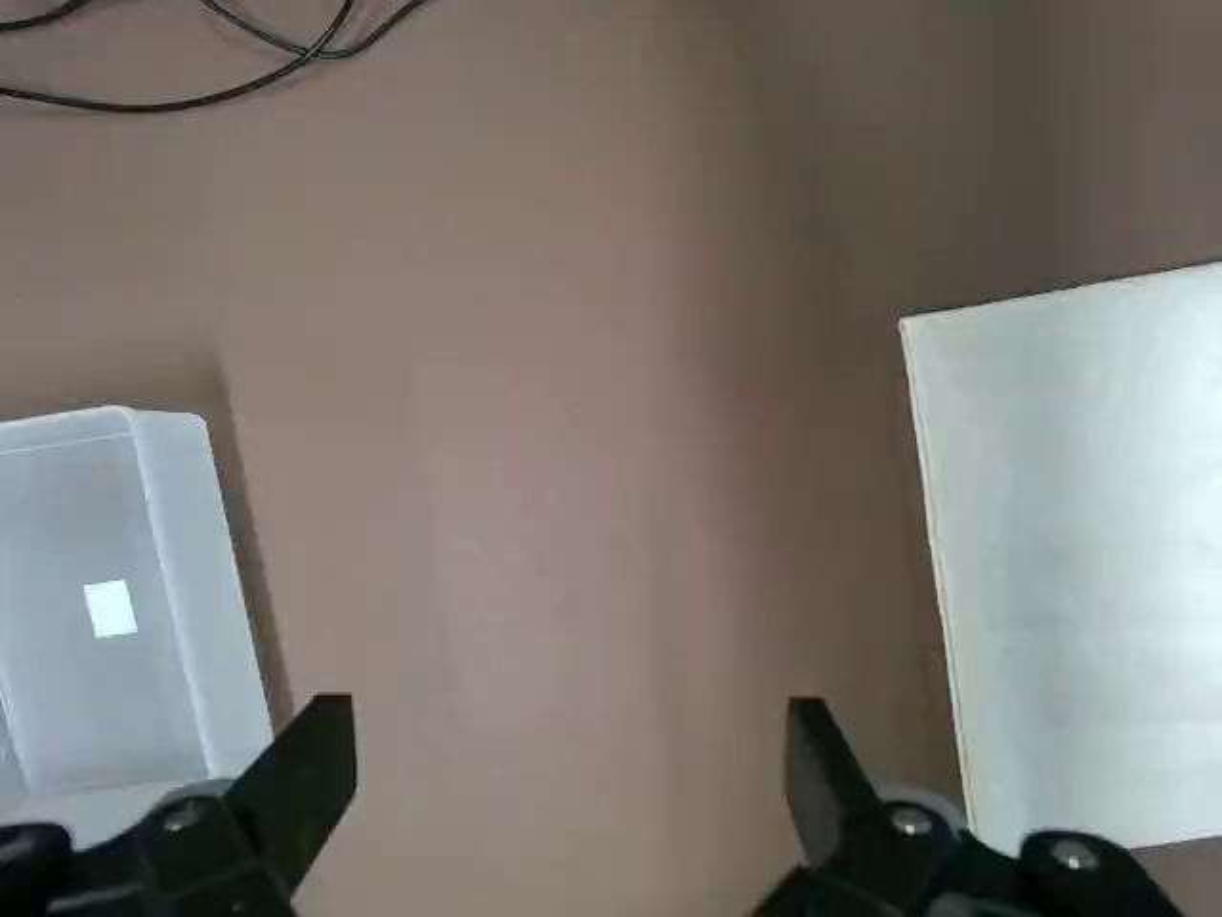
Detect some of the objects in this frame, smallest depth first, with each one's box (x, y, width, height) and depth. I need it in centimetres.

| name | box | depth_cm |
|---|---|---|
| black cable | [0, 0, 355, 115] | 56.6 |
| white board | [901, 266, 321, 586] | 58.1 |
| translucent plastic bin | [0, 407, 271, 439] | 62.0 |

